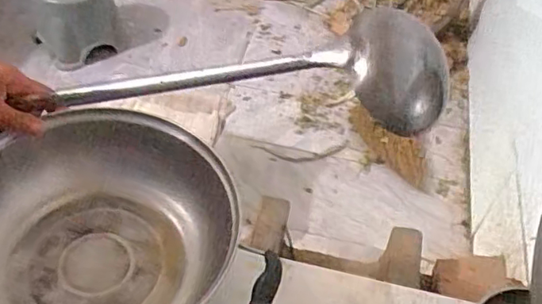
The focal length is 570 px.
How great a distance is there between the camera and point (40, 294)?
1.775 ft

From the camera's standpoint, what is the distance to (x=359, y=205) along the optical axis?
5.030 feet

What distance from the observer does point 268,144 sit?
1.634 meters

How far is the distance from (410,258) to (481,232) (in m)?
0.623

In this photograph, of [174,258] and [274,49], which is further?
[274,49]

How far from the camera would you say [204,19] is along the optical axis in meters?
2.016

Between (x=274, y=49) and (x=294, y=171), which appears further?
(x=274, y=49)

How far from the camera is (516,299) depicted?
0.556 m

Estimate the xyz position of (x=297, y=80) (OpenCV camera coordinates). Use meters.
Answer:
(0.084, -0.229, 1.813)

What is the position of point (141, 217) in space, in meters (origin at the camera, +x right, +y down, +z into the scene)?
(-0.136, 0.069, 0.605)

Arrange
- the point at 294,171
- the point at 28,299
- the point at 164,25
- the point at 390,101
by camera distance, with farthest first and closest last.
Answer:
the point at 164,25 → the point at 294,171 → the point at 28,299 → the point at 390,101

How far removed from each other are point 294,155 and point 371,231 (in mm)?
303

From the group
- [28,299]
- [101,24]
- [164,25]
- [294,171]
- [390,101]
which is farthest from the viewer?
[164,25]

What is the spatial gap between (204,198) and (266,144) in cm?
102.4

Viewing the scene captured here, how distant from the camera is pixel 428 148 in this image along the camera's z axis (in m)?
1.616

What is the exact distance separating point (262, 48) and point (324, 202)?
671 mm

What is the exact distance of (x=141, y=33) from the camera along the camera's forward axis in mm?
1860

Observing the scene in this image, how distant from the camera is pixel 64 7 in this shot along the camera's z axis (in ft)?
5.948

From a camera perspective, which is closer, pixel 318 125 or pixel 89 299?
pixel 89 299

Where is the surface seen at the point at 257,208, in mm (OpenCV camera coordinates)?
(-22, 91, 925)

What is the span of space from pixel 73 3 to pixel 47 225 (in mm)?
1362

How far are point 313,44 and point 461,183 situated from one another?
2.536 ft

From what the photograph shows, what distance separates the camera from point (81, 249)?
578 mm
